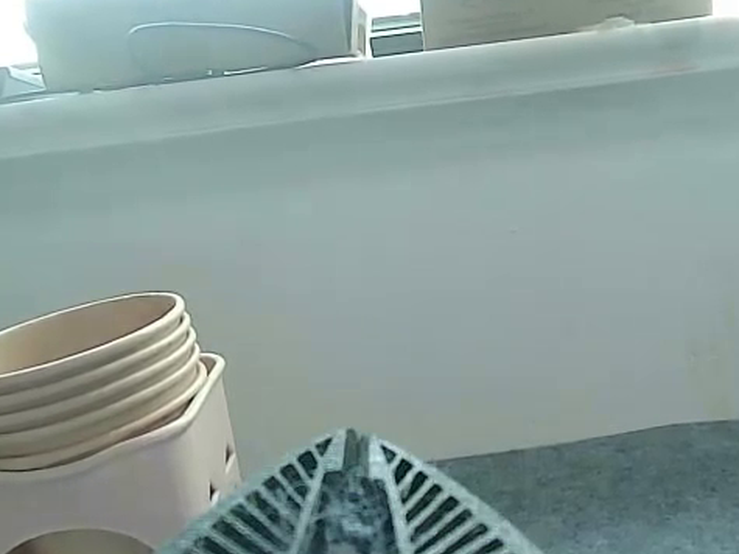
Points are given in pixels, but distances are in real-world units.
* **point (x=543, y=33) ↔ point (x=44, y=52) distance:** 12 inches.
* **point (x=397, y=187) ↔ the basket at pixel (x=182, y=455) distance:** 11 inches.
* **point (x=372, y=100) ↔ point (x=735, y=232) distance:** 10 inches.
